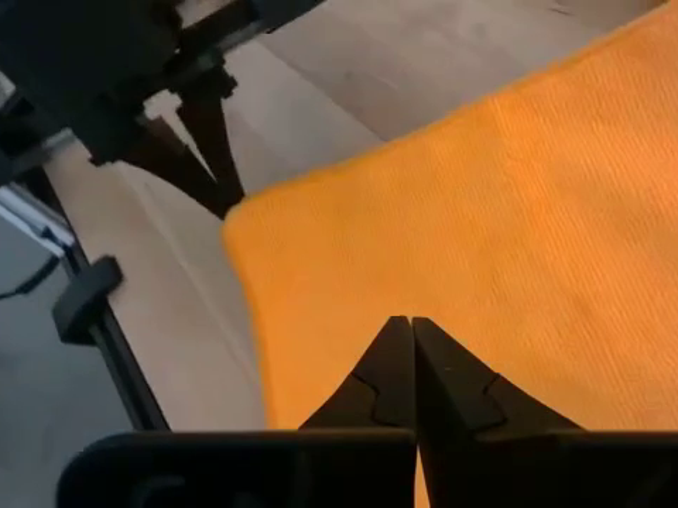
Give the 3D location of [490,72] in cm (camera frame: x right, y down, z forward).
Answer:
(8.0, -9.5, 23.4)

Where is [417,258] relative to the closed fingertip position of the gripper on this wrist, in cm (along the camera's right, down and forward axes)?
(1.9, -1.7, 11.1)

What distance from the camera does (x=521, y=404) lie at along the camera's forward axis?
0.208ft

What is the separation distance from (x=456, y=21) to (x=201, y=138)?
0.511 feet

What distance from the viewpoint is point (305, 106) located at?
0.950 ft

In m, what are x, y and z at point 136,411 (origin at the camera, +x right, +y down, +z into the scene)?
(-0.117, 0.091, 0.273)

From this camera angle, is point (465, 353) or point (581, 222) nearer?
point (465, 353)

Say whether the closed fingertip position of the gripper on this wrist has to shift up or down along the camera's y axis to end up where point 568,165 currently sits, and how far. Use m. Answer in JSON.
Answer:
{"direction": "up", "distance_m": 0.059}

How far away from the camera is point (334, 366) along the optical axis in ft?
0.729

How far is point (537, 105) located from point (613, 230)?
71 millimetres

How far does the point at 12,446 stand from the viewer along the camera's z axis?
5.135 ft

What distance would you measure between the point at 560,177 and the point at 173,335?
22.9 centimetres

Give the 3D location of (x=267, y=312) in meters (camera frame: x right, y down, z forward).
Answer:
(-0.038, 0.031, 0.250)

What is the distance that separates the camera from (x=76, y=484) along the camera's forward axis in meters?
0.038

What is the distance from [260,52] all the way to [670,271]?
0.286 metres

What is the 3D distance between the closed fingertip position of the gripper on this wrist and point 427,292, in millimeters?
106

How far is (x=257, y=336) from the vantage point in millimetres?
249

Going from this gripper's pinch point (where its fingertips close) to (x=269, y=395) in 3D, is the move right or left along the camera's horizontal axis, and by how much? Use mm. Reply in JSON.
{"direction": "left", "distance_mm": 54}

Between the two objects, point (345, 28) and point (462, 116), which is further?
point (345, 28)

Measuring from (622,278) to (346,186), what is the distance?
0.140 metres

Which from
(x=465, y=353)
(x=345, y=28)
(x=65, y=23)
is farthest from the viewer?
(x=345, y=28)

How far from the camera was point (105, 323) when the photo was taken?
0.312 metres

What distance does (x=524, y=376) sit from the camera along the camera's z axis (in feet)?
0.589

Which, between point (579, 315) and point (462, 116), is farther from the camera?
point (462, 116)

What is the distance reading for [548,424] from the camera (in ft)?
0.190

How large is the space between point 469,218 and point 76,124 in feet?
0.578

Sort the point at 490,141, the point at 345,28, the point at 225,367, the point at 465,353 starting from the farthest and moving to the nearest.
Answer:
the point at 345,28 → the point at 225,367 → the point at 490,141 → the point at 465,353
